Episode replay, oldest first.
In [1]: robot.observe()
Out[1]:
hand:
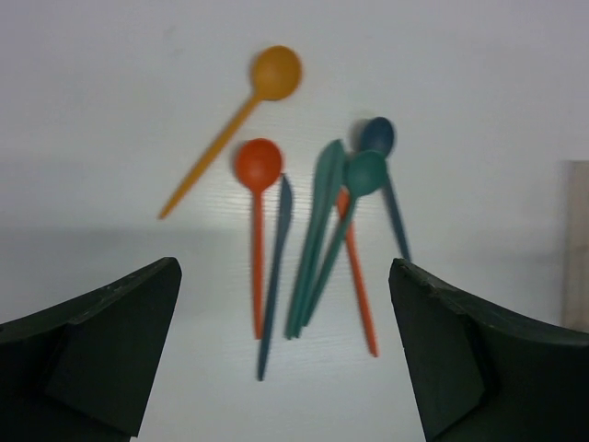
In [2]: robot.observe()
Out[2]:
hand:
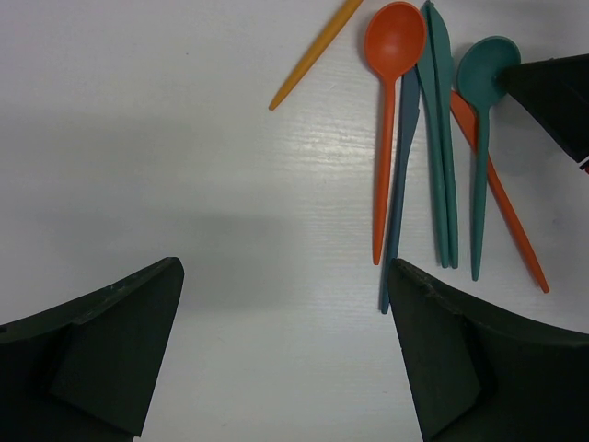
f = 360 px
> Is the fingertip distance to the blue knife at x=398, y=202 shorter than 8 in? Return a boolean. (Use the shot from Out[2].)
true
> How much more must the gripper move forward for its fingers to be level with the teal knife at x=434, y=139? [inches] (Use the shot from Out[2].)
5.0 in or so.
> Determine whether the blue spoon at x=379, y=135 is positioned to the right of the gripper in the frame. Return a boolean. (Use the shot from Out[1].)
true
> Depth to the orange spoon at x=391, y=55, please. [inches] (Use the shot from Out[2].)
The depth is 9.3 in.
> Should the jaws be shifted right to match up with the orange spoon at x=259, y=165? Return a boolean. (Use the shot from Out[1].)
false
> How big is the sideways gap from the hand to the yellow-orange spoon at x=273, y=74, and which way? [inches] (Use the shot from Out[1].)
About 0.5 in to the left.
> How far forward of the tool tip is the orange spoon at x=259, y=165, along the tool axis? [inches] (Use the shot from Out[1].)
5.9 in.
